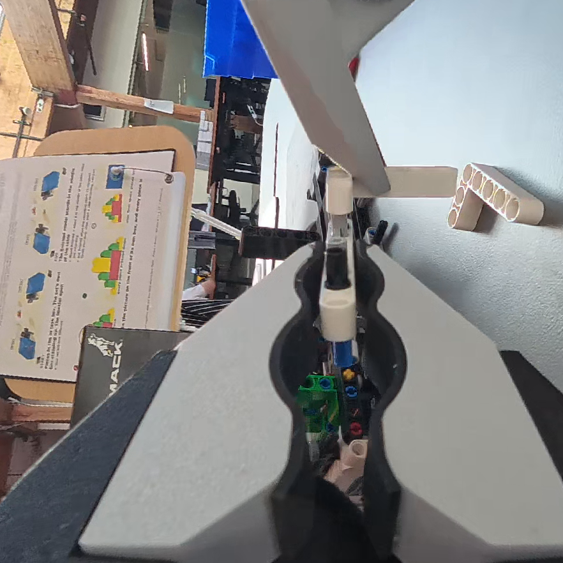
Say the depth of the point at (468,463). Answer in meters. A rough figure will do.
Its depth is about 0.07 m.

Tell me the distance between the camera and the point at (122,134). Answer in meters. A rough figure will do.
That's 0.68 m.

Note to self: check how much farther the point at (458,280) is from the camera than the point at (366,300). Answer in meters. A rough figure will do.
My estimate is 0.06 m.

